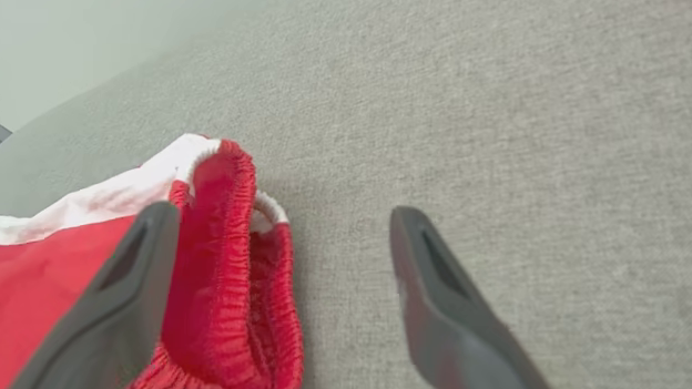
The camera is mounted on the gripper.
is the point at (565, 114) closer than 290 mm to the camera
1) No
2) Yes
2

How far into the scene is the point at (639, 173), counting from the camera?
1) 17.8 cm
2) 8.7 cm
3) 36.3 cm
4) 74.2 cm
1

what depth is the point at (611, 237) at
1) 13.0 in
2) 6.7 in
2

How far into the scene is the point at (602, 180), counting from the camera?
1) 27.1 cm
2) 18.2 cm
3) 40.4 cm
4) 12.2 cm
2

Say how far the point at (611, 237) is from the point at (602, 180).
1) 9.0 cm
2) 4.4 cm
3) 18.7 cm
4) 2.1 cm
4

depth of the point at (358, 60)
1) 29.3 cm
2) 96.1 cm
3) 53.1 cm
1

